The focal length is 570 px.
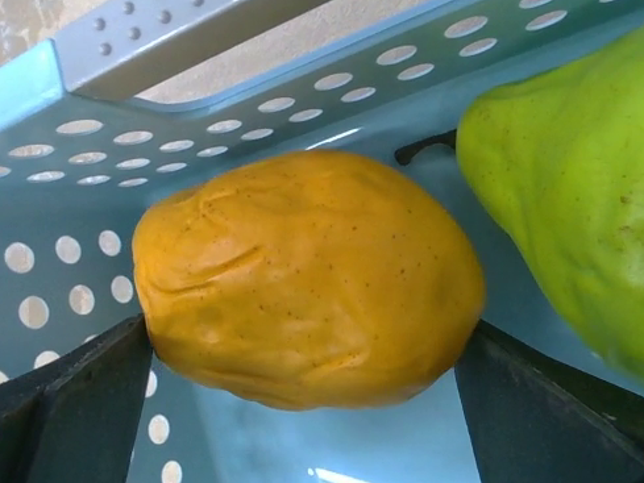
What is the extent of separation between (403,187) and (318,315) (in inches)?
1.32

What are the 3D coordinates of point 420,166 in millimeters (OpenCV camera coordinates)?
(27, -20, 156)

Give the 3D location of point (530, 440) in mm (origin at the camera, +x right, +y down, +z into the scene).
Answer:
(37, 35, 101)

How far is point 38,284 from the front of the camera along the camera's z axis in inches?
5.78

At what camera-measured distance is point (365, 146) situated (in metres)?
0.161

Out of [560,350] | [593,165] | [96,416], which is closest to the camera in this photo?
[593,165]

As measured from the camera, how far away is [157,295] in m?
0.123

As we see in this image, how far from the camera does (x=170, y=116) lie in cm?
12.1

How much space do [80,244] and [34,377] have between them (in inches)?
2.59

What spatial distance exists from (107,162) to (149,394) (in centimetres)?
7.2

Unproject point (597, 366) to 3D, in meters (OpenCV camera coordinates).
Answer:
(0.068, 0.031, 0.143)

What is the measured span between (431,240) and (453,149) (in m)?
0.044

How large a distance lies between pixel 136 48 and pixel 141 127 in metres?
0.034

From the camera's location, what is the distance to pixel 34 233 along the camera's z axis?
0.148 meters

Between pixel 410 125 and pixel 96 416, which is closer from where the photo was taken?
pixel 96 416

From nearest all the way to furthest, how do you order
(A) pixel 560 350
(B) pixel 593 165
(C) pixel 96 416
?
(B) pixel 593 165
(C) pixel 96 416
(A) pixel 560 350

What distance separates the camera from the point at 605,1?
11.7cm

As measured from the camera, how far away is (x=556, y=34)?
13.1 centimetres

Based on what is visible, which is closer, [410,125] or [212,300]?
[212,300]

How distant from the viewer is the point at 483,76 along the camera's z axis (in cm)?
14.5

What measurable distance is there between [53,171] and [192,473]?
0.103m

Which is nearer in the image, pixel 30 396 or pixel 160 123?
pixel 30 396

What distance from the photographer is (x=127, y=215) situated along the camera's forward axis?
6.97 inches
